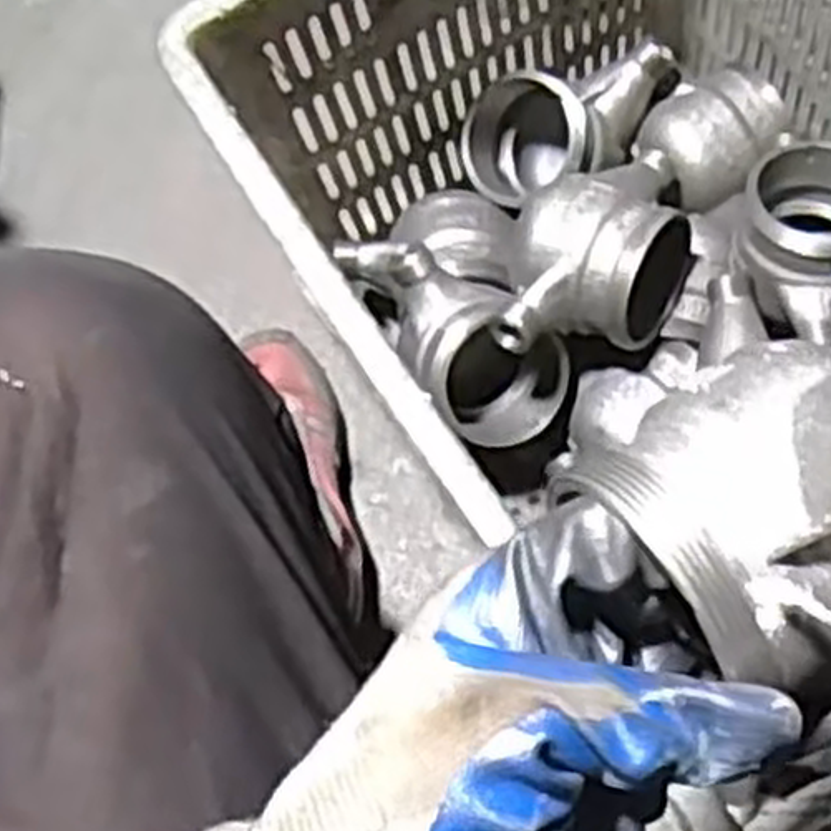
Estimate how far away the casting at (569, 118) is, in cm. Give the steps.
Opposite edges: (462, 164), (679, 69)
Physical span ≈ 14.4 cm
Apparent span = √((679 − 462)² + (164 − 69)²) = 237 px
Focal length ≈ 1290 px
Distance from the camera = focal length × physical span / apparent span = 1290 × 14.4 / 237 = 78.4 cm
